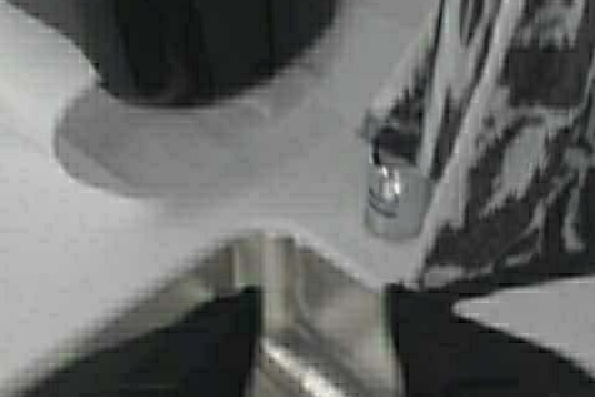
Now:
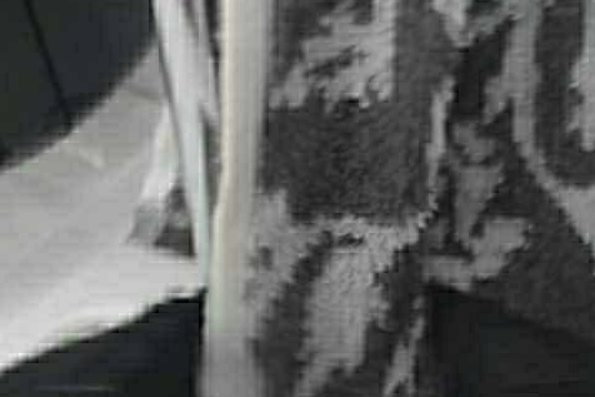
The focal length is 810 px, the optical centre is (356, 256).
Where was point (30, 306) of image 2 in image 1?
[220, 204]
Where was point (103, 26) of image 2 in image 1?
[312, 0]
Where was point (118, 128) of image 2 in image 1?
[296, 80]
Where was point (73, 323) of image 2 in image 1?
[252, 220]
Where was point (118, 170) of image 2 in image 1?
[287, 114]
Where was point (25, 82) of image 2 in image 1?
[262, 32]
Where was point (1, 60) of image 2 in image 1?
[252, 15]
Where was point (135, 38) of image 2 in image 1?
[330, 11]
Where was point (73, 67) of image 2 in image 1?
[289, 26]
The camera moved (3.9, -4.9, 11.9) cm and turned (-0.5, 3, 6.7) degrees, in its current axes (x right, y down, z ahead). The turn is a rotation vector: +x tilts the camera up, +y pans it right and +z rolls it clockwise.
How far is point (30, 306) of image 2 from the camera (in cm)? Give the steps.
Same point in image 1: (220, 204)
Lens distortion: small
With the camera's turn undone = (220, 204) rotated by (0.5, -3, -6.7) degrees = (170, 215)
Parallax in x = 170 − 30 = 140 px
Pixels from centre = 170 − 356 = -186 px
Depth = (focal length × move right − pixels from centre × move ahead) ÷ parallax = (810 × 3.9 − (-186) × 11.9) ÷ 140 = (3159 − (-2213.4)) ÷ 140 = 5372.4 ÷ 140 = 38.4 cm
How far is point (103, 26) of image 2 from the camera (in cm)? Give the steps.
Same point in image 1: (312, 0)
Lens distortion: small
With the camera's turn undone = (312, 0) rotated by (0.5, -3, -6.7) degrees = (239, 0)
Parallax in x = 239 − 103 = 136 px
Pixels from centre = 239 − 356 = -117 px
Depth = (focal length × move right − pixels from centre × move ahead) ÷ parallax = (810 × 3.9 − (-117) × 11.9) ÷ 136 = (3159 − (-1392.3)) ÷ 136 = 4551.3 ÷ 136 = 33.5 cm
